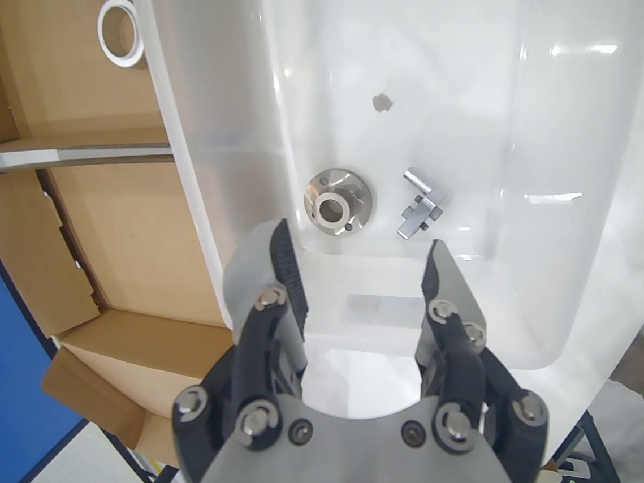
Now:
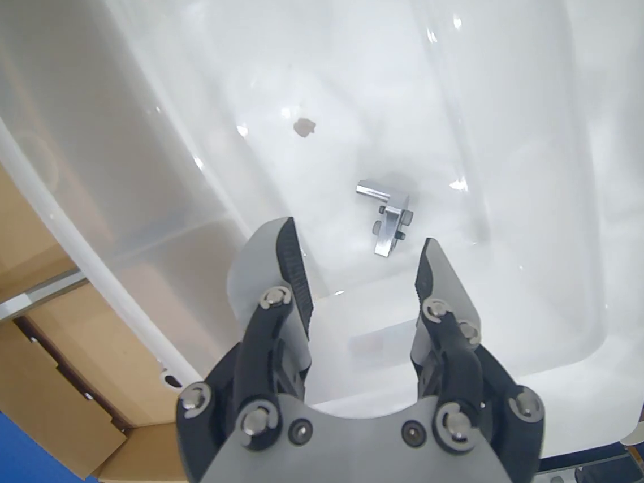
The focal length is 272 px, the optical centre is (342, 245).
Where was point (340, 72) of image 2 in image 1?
[434, 66]
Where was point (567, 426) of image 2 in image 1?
hidden
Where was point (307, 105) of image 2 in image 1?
[390, 84]
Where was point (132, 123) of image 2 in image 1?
[239, 34]
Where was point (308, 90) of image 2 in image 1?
[400, 70]
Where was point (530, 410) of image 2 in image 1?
on the gripper
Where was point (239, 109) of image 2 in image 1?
[332, 61]
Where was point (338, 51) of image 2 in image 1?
[440, 47]
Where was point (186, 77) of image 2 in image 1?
[297, 12]
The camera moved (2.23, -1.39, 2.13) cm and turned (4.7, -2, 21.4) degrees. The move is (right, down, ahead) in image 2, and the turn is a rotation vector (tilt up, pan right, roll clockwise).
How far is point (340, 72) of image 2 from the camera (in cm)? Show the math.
Same point in image 1: (434, 66)
Lens distortion: small
Without the rotation = (434, 66) rotated by (-4.7, 2, -21.4) degrees = (374, 73)
Disparity in x = 374 − 340 = 34 px
Pixels from centre = 374 − 342 = 32 px
Depth = (focal length × move right − pixels from centre × move ahead) ÷ disparity = (272 × 2.23 − 32 × 2.13) ÷ 34 = (606.56 − 68.16) ÷ 34 = 538.4 ÷ 34 = 15.8 cm
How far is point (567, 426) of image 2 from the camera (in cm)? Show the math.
Same point in image 1: hidden, so can't triangulate
Depth by eye ≈ 27.2 cm
